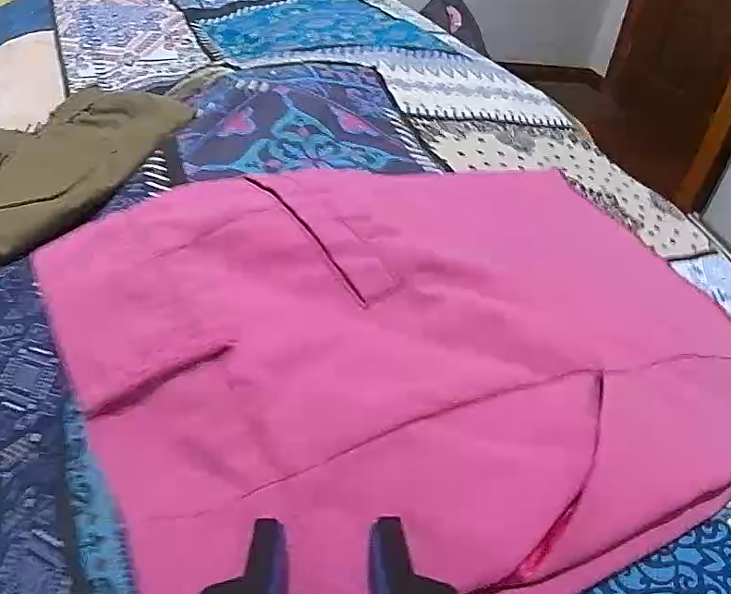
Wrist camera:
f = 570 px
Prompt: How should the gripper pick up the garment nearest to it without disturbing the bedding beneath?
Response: It should pinch only the garment's fabric at an edge or fold and lift slowly, taking care not to catch the bedspread.

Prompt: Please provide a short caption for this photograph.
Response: Pink garment laid on a patchwork bedspread

Prompt: Which has the larger distance to the camera, the point seen at 374,373 or pixel 699,209?
Response: pixel 699,209

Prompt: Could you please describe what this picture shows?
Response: A pink garment lies on a colourful patchwork bedspread beside an olive-green piece of fabric, with two dark gripper fingers visible at the bottom edge.

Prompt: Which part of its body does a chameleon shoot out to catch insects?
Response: Its long, sticky tongue

